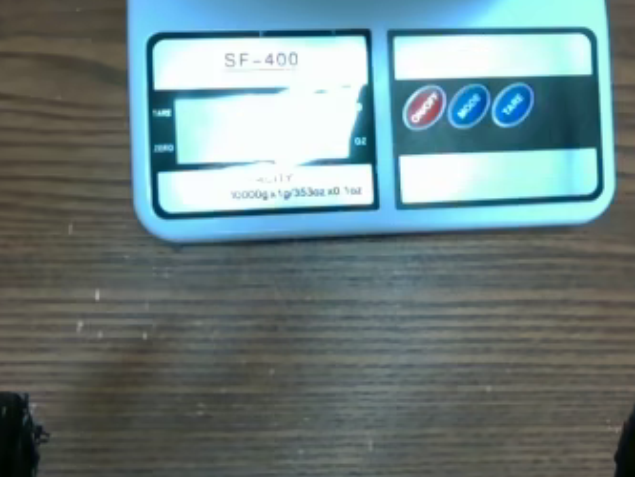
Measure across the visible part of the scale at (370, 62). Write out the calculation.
Physical span ≈ 15.1 cm
Opposite edges: (130, 55), (608, 51)
Span in pixels = √((608 - 130)² + (55 - 51)²) = 478 px
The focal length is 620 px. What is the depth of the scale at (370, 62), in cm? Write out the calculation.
Distance from the camera = focal length × physical span / span in pixels = 620 × 15.1 / 478 = 19.6 cm
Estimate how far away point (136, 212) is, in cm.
18.7
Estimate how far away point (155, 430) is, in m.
0.191
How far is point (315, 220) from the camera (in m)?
0.190
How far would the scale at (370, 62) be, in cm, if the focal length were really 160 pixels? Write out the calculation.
Distance from the camera = focal length × physical span / span in pixels = 160 × 15.1 / 478 = 5.1 cm
